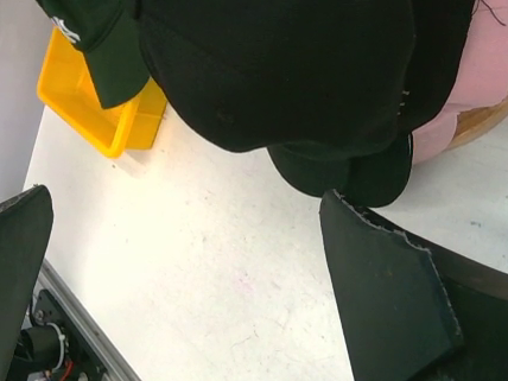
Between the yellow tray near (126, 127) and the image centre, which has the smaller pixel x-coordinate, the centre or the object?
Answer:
the object
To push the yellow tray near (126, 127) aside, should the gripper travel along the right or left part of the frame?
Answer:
left
